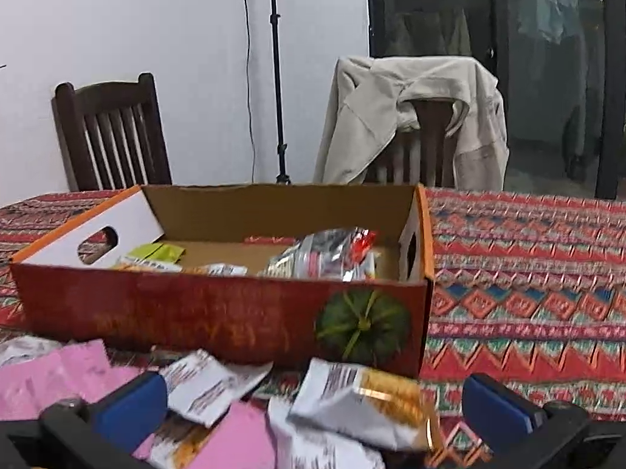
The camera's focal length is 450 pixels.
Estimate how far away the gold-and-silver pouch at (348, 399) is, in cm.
23.0
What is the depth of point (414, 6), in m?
1.797
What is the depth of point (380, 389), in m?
0.218
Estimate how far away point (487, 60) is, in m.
1.805
